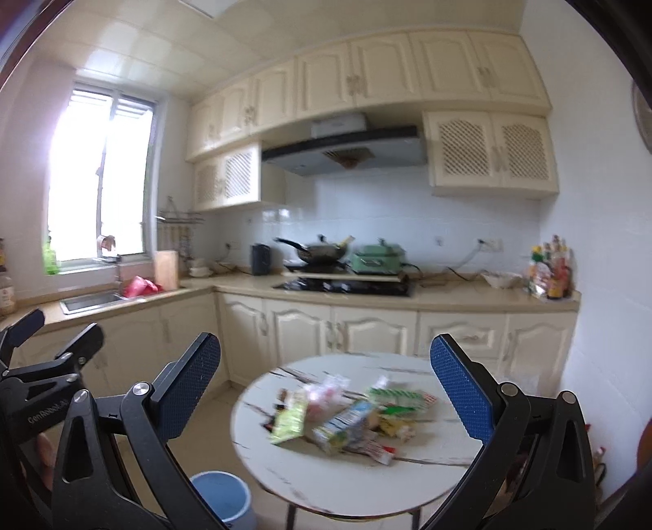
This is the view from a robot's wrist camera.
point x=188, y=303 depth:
1.28 meters
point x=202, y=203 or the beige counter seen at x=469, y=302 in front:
the beige counter seen at x=469, y=302
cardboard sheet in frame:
NO
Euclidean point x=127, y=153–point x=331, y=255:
1.77 meters
